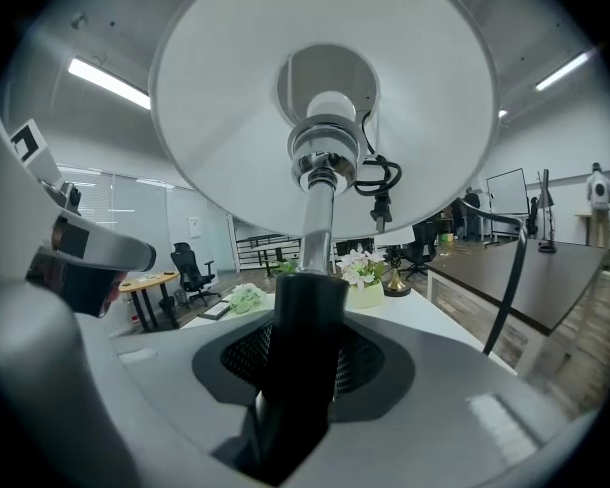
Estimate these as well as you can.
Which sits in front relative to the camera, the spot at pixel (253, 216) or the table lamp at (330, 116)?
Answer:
the table lamp at (330, 116)
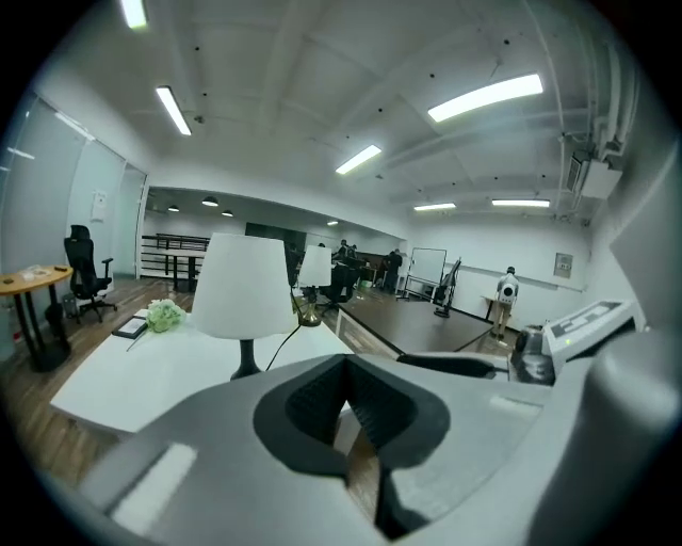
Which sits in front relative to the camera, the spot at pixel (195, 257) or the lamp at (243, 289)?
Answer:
the lamp at (243, 289)
